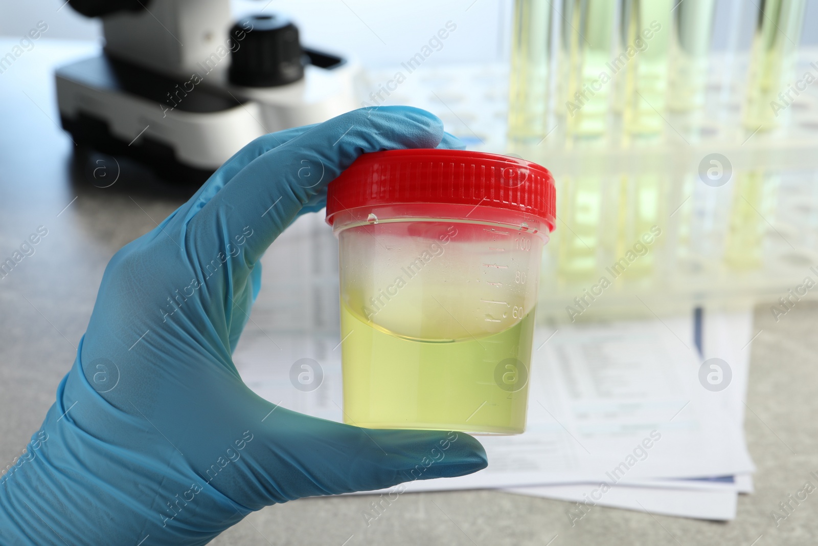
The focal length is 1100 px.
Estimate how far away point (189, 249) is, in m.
0.352
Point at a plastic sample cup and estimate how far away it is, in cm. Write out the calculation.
Location: (439, 286)
Edges: (432, 429), (444, 151)
Apparent size = sqrt((444 - 432)^2 + (429 - 151)^2) = 278 px
True size: about 8.2 cm
Depth = focal length * true size / apparent size = 1100 * 8.2 / 278 = 32.4 cm
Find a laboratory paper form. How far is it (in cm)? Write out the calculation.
Location: (569, 407)
Edges: (242, 374), (741, 427)
Apparent size = sqrt((741 - 242)^2 + (427 - 374)^2) = 502 px
True size: about 21.1 cm
Depth = focal length * true size / apparent size = 1100 * 21.1 / 502 = 46.2 cm
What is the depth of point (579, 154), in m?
0.466
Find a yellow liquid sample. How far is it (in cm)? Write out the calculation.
Location: (436, 379)
Edges: (343, 372), (527, 386)
Apparent size = sqrt((527 - 343)^2 + (386 - 372)^2) = 185 px
True size: about 5.6 cm
Depth = focal length * true size / apparent size = 1100 * 5.6 / 185 = 33.3 cm
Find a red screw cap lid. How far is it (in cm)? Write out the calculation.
Location: (444, 181)
Edges: (330, 182), (552, 184)
Apparent size = sqrt((552 - 330)^2 + (184 - 182)^2) = 222 px
True size: about 6.4 cm
Depth = focal length * true size / apparent size = 1100 * 6.4 / 222 = 31.7 cm
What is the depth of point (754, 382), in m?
0.475
